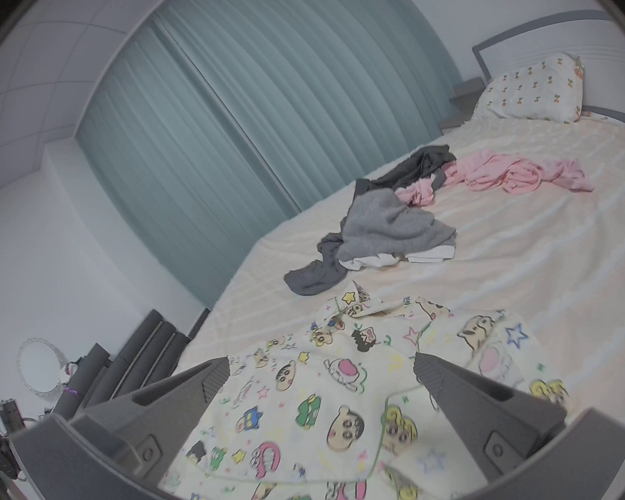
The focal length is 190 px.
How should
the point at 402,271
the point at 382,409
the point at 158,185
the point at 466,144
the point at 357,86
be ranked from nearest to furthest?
the point at 382,409 → the point at 402,271 → the point at 466,144 → the point at 357,86 → the point at 158,185

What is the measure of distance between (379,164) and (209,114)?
4.499 feet

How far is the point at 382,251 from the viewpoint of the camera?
1.109 ft

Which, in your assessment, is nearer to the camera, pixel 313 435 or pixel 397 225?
pixel 313 435

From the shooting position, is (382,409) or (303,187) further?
(303,187)

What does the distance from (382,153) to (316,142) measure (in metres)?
0.490

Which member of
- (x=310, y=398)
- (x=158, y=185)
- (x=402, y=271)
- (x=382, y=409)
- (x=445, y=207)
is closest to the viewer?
(x=382, y=409)

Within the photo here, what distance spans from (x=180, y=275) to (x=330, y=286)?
87.10 inches

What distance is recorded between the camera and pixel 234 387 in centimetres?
30.9

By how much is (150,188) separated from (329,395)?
218.9 cm

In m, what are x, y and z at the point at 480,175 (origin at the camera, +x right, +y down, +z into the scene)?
(0.396, -0.184, 0.355)

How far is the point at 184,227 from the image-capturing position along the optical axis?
169.7 centimetres

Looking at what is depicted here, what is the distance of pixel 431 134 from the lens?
1244 mm

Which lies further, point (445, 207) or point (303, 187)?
point (303, 187)

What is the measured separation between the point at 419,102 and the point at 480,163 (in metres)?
1.228

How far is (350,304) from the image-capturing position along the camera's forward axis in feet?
1.017

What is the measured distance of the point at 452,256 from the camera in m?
0.273

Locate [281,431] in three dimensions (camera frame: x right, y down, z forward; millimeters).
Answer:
(-44, 240, 192)

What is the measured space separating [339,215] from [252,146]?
1.028 meters

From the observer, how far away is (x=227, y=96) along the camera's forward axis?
1165 millimetres

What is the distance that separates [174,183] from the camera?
58.80 inches

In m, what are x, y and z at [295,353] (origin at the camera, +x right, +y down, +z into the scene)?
(-0.029, 0.177, 0.304)

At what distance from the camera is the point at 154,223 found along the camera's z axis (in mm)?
1670
